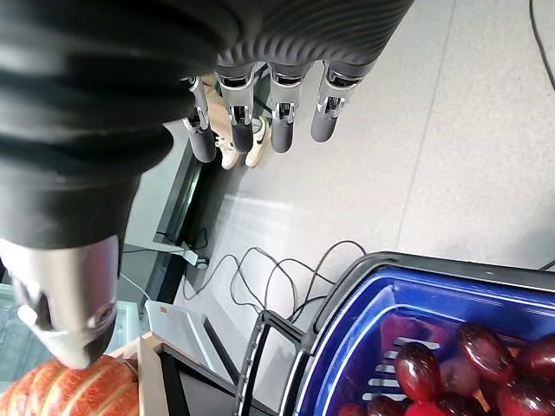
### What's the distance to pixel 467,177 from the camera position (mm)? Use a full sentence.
The estimated depth of pixel 467,177 from the camera is 534mm.

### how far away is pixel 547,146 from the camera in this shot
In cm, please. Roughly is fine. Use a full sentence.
In this image, the depth of pixel 547,146 is roughly 45cm.

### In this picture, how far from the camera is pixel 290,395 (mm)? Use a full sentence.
The distance between the lens and pixel 290,395 is 263mm.

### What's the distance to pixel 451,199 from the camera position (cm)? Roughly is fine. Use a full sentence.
The estimated depth of pixel 451,199 from the camera is 55cm.

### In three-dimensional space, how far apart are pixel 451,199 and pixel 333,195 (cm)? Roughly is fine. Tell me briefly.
Straight-line distance, pixel 451,199 to pixel 333,195: 32cm.

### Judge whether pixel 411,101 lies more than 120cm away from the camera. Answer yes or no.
No.

